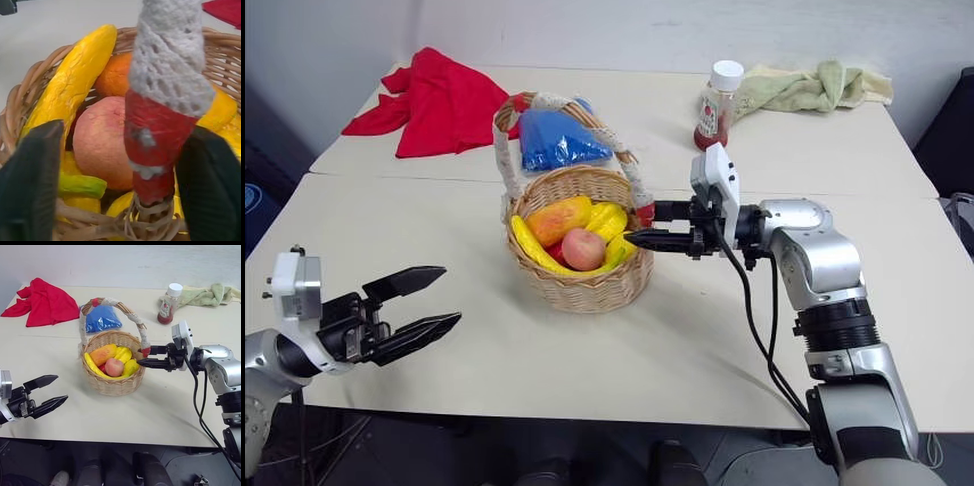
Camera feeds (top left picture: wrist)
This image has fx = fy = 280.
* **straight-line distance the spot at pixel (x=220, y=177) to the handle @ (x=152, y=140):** 2cm
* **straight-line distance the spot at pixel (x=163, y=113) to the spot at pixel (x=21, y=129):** 14cm
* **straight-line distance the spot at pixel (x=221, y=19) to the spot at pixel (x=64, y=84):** 46cm
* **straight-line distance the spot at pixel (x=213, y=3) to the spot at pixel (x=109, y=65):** 46cm
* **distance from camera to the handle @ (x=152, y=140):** 7cm
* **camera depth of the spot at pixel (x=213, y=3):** 60cm
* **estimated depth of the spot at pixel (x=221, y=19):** 56cm
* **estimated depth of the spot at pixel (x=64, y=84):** 20cm
